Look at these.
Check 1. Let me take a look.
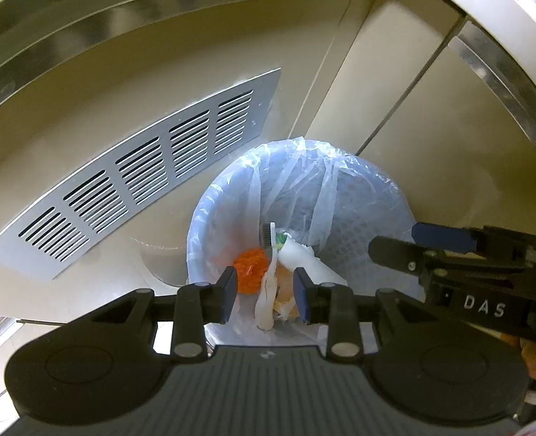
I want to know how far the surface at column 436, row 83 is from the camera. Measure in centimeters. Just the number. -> 17.6
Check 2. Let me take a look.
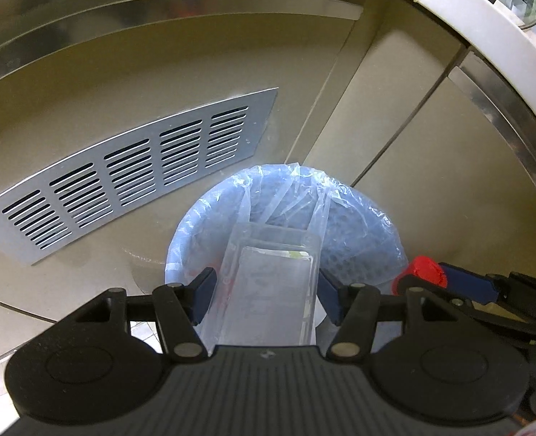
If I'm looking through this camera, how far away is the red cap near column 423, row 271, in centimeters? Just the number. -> 15.4
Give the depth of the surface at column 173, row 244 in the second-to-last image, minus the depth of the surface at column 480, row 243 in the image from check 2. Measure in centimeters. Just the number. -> 9.7
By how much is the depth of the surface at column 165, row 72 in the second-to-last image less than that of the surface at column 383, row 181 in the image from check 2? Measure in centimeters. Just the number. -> 15.9
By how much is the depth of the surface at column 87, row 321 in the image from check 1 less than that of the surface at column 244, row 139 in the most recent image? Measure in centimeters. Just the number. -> 14.8
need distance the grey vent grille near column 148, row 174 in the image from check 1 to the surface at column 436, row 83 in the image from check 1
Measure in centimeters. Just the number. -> 24.0
